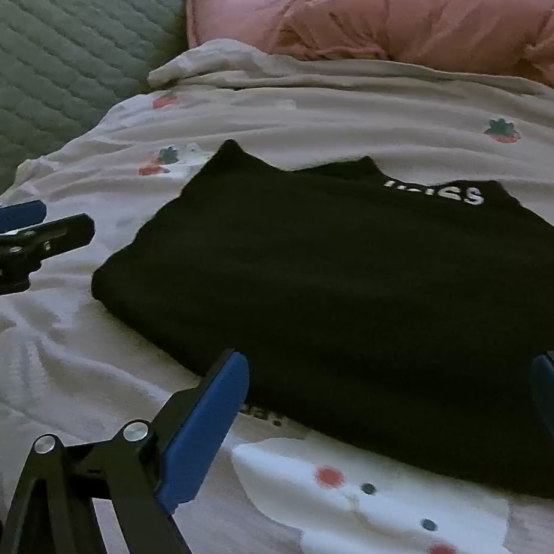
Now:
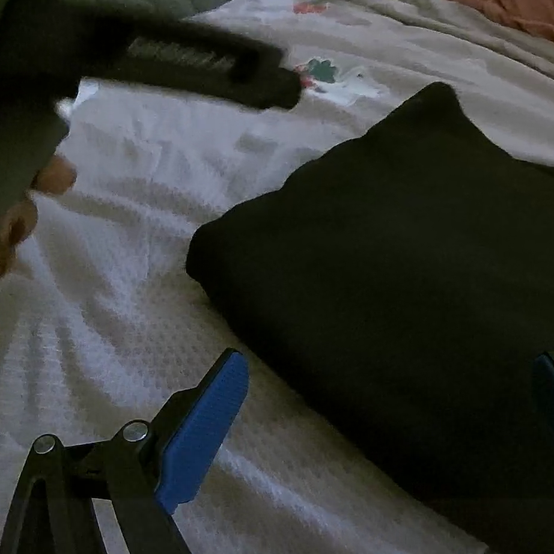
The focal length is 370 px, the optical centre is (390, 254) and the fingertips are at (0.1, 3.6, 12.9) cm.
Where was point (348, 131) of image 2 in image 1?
[174, 195]
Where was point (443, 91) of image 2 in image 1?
[230, 146]
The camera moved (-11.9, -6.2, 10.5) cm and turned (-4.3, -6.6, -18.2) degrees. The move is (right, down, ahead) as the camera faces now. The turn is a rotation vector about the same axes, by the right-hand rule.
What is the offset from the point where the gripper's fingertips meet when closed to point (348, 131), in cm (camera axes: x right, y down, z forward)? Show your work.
Match in image 1: (174, 195)
Lens distortion: too large to triangulate
Estimated depth ≈ 25.3 cm
Right of the camera ≈ -3.0 cm
Down from the camera ≈ -8.8 cm
Offset = (right, down, depth) - fingertips = (-3.0, -8.8, 25.3) - (0.1, 3.6, 12.9) = (-3.1, -12.4, 12.4) cm
Between the fingers? no
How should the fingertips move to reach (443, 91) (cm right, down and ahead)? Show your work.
Match in image 1: (230, 146)
Lens distortion: too large to triangulate
Estimated depth ≈ 24.8 cm
Right of the camera ≈ 3.9 cm
Down from the camera ≈ -11.8 cm
Offset = (right, down, depth) - fingertips = (3.9, -11.8, 24.8) - (0.1, 3.6, 12.9) = (3.8, -15.4, 11.9) cm
Between the fingers? no
